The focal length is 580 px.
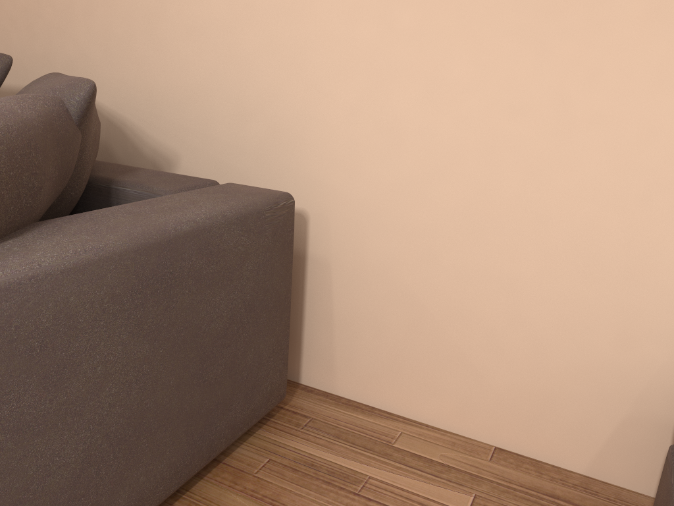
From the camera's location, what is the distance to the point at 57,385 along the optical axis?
1074 mm

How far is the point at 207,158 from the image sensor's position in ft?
6.96

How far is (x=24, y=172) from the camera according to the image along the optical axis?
1112mm

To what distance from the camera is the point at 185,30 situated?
2.04 meters

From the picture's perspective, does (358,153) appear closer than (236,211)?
No

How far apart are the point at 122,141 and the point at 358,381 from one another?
1.30 metres

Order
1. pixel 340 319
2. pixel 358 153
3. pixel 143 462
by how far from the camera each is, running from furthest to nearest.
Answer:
pixel 340 319 → pixel 358 153 → pixel 143 462

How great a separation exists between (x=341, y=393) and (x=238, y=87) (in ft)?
3.70

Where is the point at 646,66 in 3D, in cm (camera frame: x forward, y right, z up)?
(144, 77, 46)

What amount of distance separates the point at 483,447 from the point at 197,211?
1162mm

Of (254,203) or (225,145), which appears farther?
(225,145)

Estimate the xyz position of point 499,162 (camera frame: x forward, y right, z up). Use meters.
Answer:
(1.66, 0.46, 0.26)

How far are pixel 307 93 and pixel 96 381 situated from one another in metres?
1.12

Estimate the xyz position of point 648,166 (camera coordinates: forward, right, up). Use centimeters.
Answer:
(149, 80, 22)

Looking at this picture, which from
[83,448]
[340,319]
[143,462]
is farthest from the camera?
[340,319]

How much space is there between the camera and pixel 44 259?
3.36ft

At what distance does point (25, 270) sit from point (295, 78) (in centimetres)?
115

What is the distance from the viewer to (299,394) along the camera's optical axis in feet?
6.84

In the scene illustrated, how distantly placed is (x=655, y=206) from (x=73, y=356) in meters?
1.41

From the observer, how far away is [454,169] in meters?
1.72

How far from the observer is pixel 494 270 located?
5.69 feet

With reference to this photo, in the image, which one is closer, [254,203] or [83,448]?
[83,448]

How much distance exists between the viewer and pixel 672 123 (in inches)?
56.9
